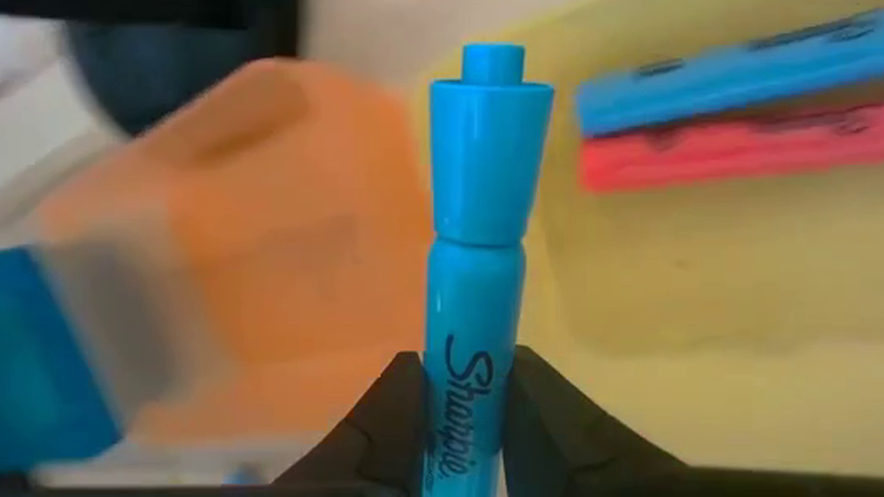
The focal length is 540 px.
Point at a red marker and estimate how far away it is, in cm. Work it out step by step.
Position in the image: (823, 138)
Edges: (757, 119), (763, 174)
Size in pixels = √((763 - 757)² + (174 - 119)²) = 55 px
Physical size ≈ 1.6 cm
Depth = focal length · physical size / size in pixels = 540 · 1.6 / 55 = 15.7 cm
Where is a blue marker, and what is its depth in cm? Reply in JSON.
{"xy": [859, 47], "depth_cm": 13.8}
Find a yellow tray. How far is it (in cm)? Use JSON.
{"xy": [733, 296], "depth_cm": 18.7}
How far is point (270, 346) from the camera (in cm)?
30.4
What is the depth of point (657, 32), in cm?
17.2
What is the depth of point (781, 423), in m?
0.194
